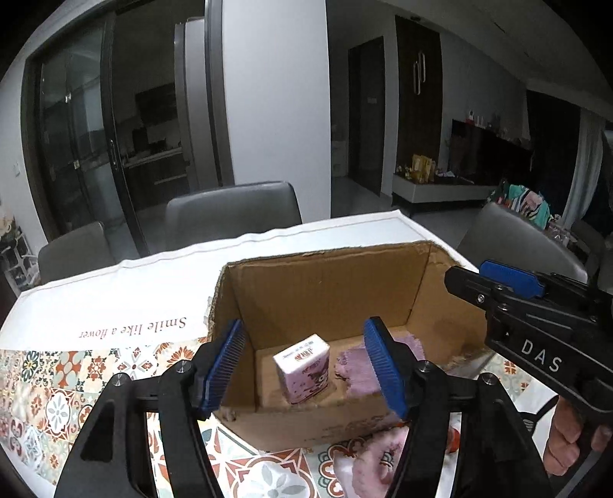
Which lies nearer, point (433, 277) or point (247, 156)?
point (433, 277)

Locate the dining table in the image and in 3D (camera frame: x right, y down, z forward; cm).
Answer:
(115, 307), at (-39.1, 9.6, 36.8)

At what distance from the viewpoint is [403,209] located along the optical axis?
7.788 ft

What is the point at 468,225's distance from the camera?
2.13m

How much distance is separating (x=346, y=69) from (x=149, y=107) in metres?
2.82

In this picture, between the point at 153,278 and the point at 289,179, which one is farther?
the point at 289,179

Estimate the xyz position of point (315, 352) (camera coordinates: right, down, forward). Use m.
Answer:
(0.011, 0.081, 0.197)

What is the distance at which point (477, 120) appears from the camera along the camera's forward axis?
6.791 feet

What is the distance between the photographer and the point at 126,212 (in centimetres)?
119.5

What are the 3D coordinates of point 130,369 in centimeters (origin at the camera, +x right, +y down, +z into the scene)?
(-26.6, 16.6, 26.0)

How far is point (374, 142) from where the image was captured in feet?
8.55

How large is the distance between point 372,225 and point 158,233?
2494mm

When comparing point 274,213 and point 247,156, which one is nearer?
point 274,213

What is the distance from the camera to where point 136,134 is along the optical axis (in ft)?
7.88

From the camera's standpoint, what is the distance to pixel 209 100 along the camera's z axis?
986mm

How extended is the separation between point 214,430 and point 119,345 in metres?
0.23

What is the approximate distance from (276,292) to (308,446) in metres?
0.17

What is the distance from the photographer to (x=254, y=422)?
0.373 feet
